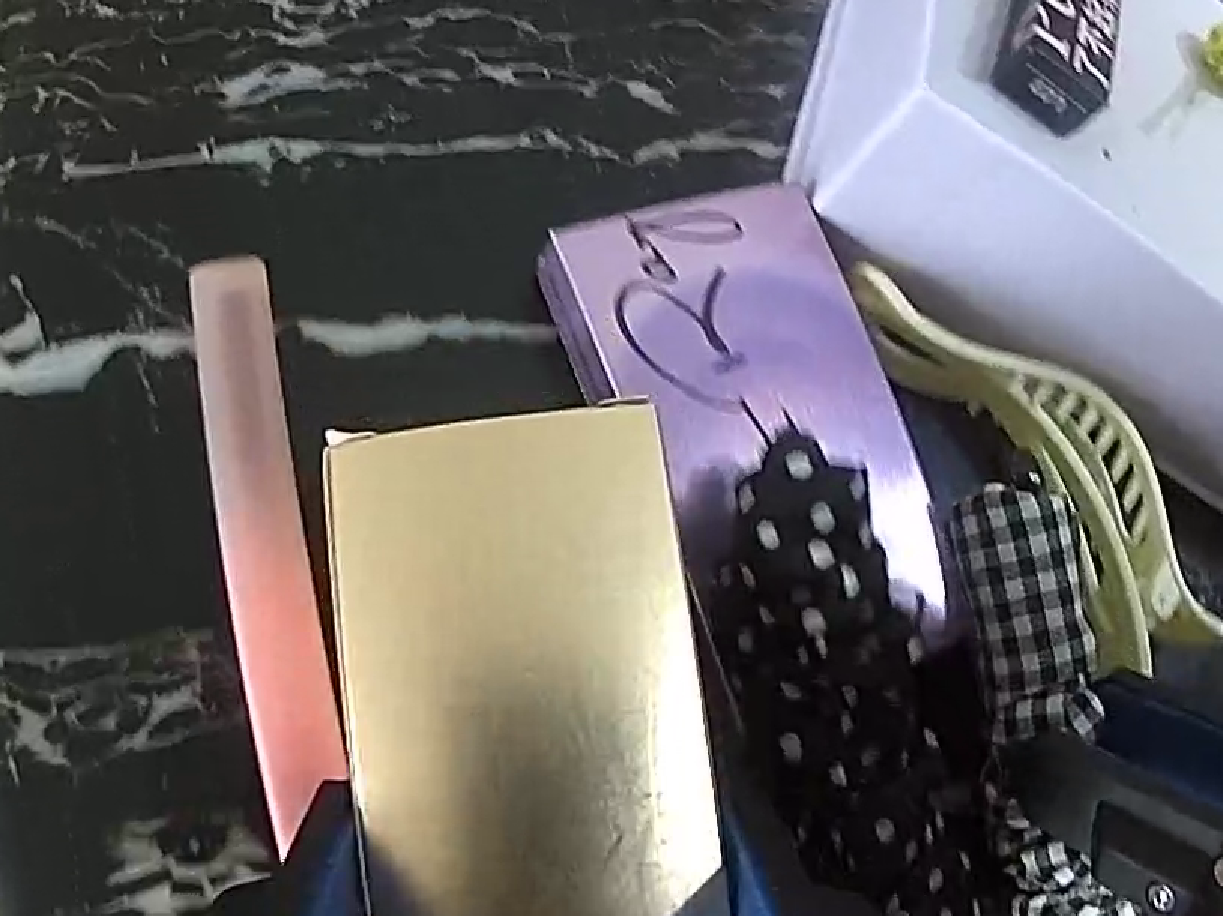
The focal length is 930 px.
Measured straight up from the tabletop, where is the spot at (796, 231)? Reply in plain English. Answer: It's 0.018 m up.
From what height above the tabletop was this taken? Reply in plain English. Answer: The camera is at 0.153 m.
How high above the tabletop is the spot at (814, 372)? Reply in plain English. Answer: Its height is 0.017 m.
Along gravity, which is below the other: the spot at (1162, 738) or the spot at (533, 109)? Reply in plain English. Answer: The spot at (533, 109) is lower.
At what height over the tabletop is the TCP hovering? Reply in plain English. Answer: The drop is 0.020 m.
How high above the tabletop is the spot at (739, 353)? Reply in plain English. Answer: Its height is 0.017 m.
